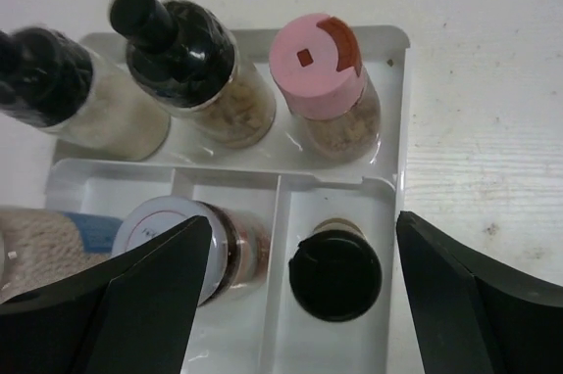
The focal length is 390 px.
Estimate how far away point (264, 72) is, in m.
0.318
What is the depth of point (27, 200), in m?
0.338
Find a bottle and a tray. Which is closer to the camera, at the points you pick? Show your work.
Bottle: at (186, 61), depth ≈ 20.3 cm
Tray: at (258, 350), depth ≈ 27.0 cm
Compare the depths: 20.3 < 27.0
Answer: bottle
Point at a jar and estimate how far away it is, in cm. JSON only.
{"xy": [317, 69], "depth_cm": 19.2}
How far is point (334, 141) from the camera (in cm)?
25.4
